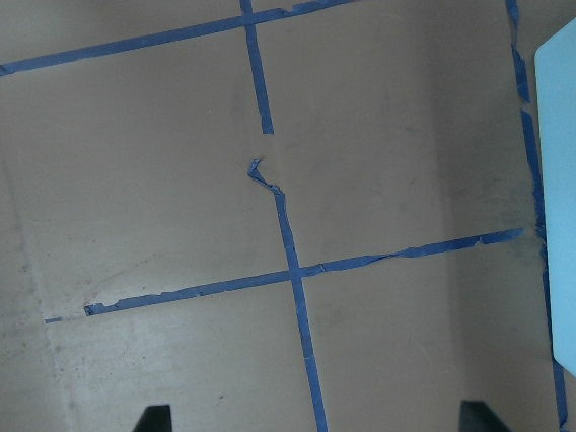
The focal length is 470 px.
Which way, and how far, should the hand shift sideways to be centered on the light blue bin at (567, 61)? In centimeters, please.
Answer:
Right 22.5 cm.
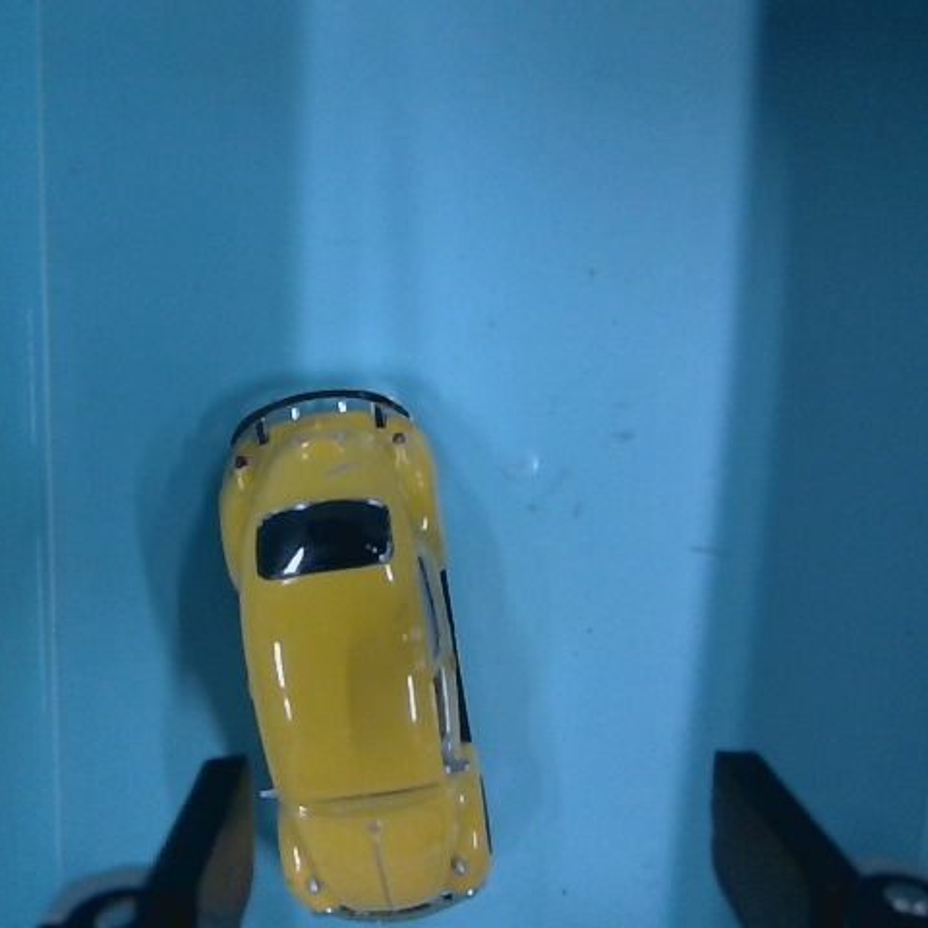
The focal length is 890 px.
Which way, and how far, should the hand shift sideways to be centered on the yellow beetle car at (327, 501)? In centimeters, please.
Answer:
Left 2.9 cm.
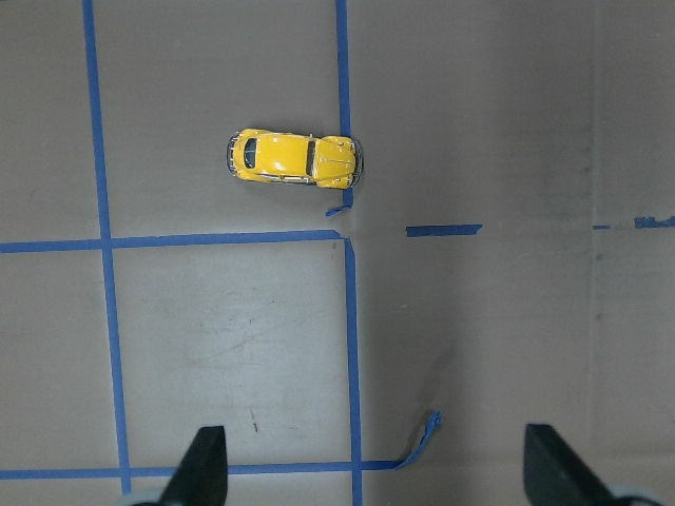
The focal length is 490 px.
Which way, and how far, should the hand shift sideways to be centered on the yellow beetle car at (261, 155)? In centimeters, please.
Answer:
Left 8.3 cm.
